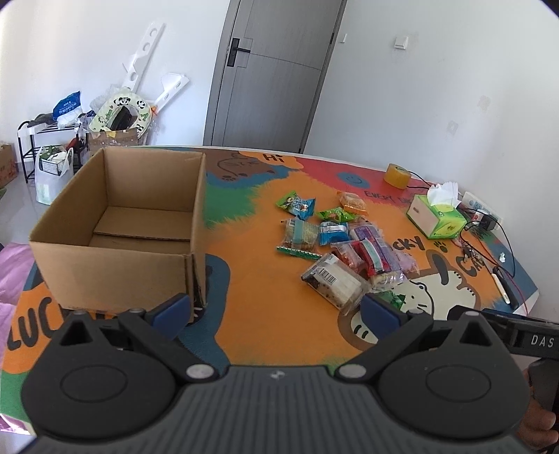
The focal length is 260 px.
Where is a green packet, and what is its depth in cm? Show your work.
Location: (338, 215)
Endpoints: (319, 211), (356, 217)
Size in the image = √((356 - 319)² + (217 - 211)²) = 37 px
Actual size ≈ 6.5 cm
Distance from the camera = focal length × actual size / size in the image = 260 × 6.5 / 37 = 45.7 cm
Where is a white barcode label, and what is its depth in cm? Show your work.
Location: (323, 273)
Endpoints: (318, 268), (333, 283)
Size in the image = √((333 - 318)² + (283 - 268)²) = 21 px
Actual size ≈ 2.5 cm
Distance from the camera = focal length × actual size / size in the image = 260 × 2.5 / 21 = 31.0 cm
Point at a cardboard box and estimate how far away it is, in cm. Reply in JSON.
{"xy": [146, 254], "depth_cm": 16.7}
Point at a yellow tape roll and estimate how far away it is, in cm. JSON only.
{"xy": [397, 175], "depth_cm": 70.0}
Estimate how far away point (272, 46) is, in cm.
157.6
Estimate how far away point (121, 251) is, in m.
0.163
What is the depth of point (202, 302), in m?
0.244
